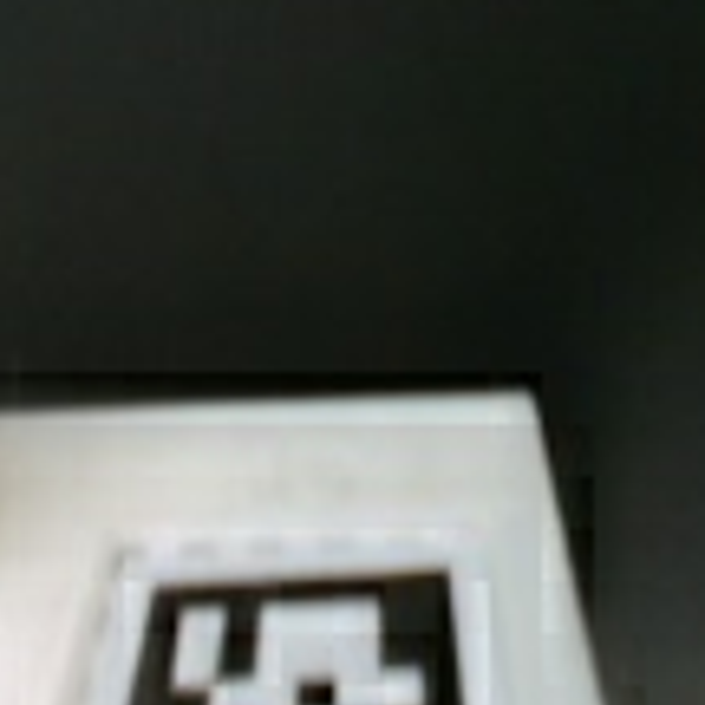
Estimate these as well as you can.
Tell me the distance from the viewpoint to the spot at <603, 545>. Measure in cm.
Around 9.8 cm.
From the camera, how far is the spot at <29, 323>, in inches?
Roughly 3.7 in from the viewpoint.
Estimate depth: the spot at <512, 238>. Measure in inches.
3.7 in.
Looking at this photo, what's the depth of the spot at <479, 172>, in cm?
Roughly 9.2 cm from the viewpoint.
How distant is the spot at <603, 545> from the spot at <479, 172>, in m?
It's about 0.024 m.
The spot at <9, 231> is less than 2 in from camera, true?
No.
